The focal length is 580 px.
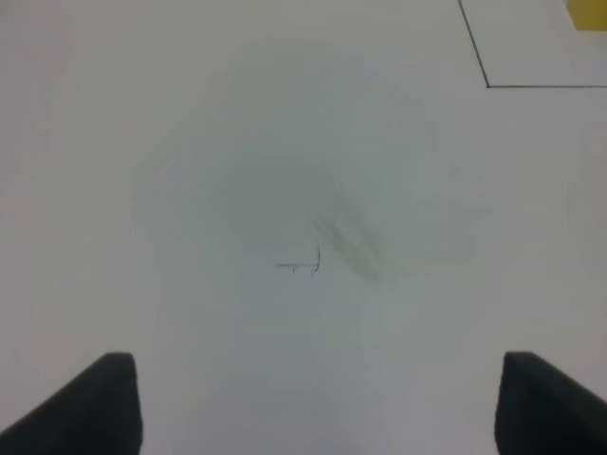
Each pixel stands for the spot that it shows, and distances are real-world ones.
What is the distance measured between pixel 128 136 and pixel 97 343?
0.574 feet

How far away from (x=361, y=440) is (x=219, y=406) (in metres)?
0.09

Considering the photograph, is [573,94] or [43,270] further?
[573,94]

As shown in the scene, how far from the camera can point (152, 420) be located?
0.34m

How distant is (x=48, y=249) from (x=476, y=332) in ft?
0.97

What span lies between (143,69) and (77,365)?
10.52 inches

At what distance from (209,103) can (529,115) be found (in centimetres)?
26.8

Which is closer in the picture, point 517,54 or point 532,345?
point 532,345

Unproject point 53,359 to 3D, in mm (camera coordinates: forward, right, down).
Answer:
(361, -154, 84)

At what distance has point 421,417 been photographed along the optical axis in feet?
1.13

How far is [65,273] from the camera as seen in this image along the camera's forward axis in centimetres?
39.5

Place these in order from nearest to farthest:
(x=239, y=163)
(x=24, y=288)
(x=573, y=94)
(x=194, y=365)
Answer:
(x=194, y=365)
(x=24, y=288)
(x=239, y=163)
(x=573, y=94)

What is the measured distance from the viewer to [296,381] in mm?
356

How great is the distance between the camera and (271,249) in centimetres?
40.8

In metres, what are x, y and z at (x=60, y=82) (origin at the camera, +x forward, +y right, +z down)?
(0.497, -0.206, -0.121)

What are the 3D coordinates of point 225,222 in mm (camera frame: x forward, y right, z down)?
(420, -56, -1)

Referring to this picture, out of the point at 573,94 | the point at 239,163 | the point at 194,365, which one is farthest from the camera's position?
the point at 573,94

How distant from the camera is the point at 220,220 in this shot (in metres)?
0.42

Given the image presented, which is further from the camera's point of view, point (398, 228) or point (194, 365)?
point (398, 228)

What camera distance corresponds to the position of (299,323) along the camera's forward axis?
0.38 m

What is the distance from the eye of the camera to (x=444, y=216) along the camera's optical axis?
0.43 m

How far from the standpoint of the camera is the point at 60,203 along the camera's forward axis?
42.7cm

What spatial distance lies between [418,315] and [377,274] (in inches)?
1.56
